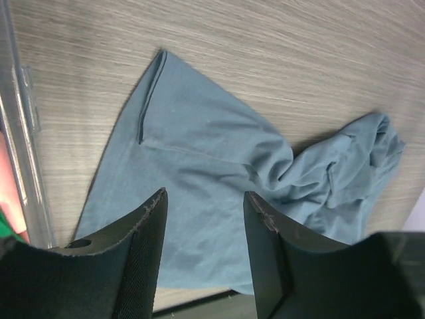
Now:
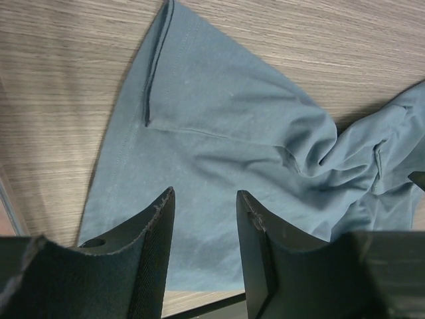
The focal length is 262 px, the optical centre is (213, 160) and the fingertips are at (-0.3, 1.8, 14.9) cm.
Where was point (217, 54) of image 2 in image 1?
[198, 90]
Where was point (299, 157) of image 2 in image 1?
[262, 174]
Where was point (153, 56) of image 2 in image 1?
[148, 90]
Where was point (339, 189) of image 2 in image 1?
[296, 202]
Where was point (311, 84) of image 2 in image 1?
[273, 115]
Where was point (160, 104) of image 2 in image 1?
[151, 127]
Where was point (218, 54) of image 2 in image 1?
[199, 90]
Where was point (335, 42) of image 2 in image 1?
[292, 83]
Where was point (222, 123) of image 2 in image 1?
[200, 143]
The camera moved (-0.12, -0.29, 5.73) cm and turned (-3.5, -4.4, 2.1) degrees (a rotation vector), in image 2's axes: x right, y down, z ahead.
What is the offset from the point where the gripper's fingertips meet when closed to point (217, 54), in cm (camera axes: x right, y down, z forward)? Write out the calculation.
In image 1: (198, 90)
Lens distortion: small
Corrected for the turn = (198, 90) rotated by (3.5, 4.4, -2.1) degrees = (215, 73)
Shift in y = 73 - 54 = 19 px
Pixels from centre = 73 - 160 = -87 px
Depth = (focal length * move down - pixels from centre * move ahead) / shift = (262 * (-0.29) - (-87) * 5.73) / 19 = (-75.98 - (-498.51)) / 19 = 422.53 / 19 = 22.2 cm
Right of the camera: about 0.4 cm
Down from the camera: about -9.2 cm
Offset = (right, down, depth) - fingertips = (0.4, -9.2, 22.2) - (-0.3, 1.8, 14.9) = (0.7, -11.0, 7.3) cm
Between the fingers? no
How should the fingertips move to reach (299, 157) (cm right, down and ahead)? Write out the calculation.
In image 1: (262, 174)
Lens distortion: small
Corrected for the turn = (262, 174) rotated by (3.5, 4.4, -2.1) degrees = (283, 156)
Shift in x = 283 - 299 = -16 px
Pixels from centre = 283 - 213 = 70 px
Depth = (focal length * move right - pixels from centre * move ahead) / shift = (262 * (-0.12) - 70 * 5.73) / (-16) = (-31.44 - 401.1) / (-16) = -432.54 / (-16) = 27.0 cm
Right of the camera = (x - centre x) * depth / focal length = (299 - 213) * 27.0 / 262 = 8.9 cm
Down from the camera = (y - centre y) * depth / focal length = (157 - 160) * 27.0 / 262 = -0.3 cm
Offset = (right, down, depth) - fingertips = (8.9, -0.3, 27.0) - (-0.3, 1.8, 14.9) = (9.2, -2.1, 12.1) cm
Between the fingers? no
